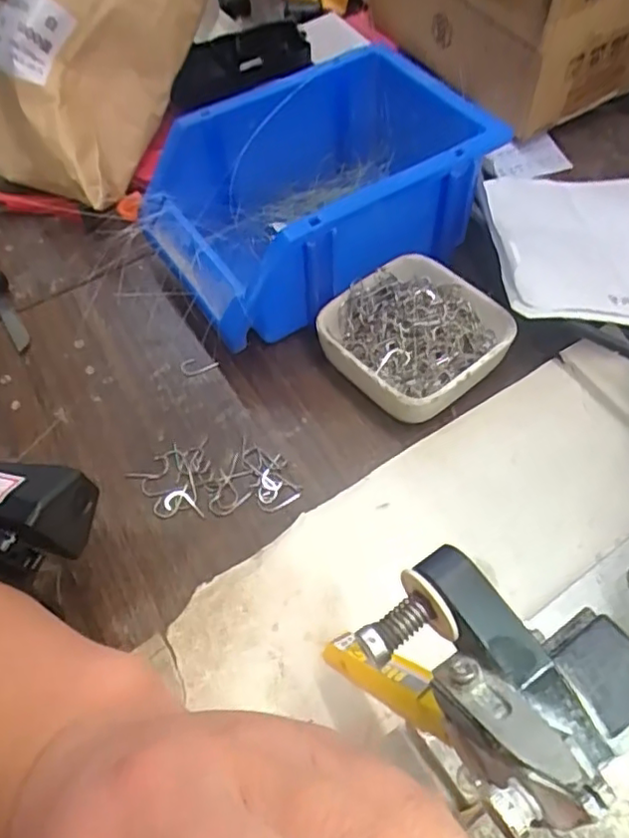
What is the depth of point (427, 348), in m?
0.321
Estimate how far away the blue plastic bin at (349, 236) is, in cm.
36.8
